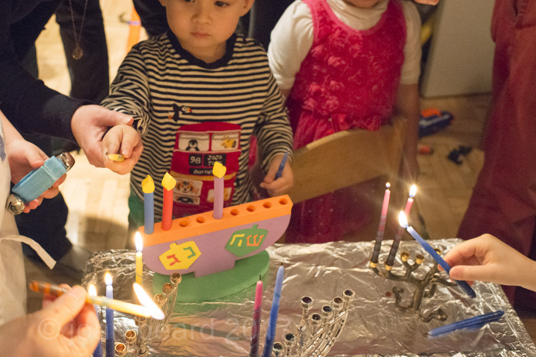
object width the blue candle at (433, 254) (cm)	0.7
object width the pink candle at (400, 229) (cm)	0.9
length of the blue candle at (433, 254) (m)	0.139
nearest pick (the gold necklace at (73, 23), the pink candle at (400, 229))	pink candle
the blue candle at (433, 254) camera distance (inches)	40.1
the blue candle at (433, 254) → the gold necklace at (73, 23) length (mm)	742
